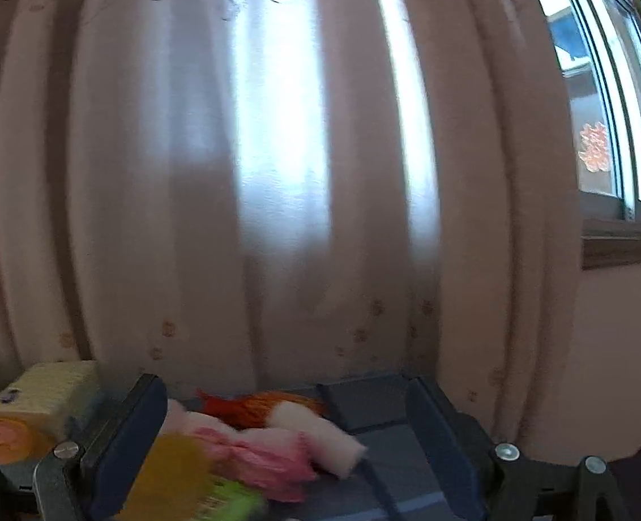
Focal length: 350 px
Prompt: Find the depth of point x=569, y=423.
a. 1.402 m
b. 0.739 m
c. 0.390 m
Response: c

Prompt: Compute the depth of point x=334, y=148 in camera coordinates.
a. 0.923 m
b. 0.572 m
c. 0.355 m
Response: c

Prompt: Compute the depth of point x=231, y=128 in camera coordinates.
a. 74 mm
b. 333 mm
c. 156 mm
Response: b

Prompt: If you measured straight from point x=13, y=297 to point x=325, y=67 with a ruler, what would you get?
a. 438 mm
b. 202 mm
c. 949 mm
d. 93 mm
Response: a

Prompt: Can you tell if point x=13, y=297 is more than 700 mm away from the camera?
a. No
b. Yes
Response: a

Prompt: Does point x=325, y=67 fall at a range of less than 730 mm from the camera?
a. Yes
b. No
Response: a

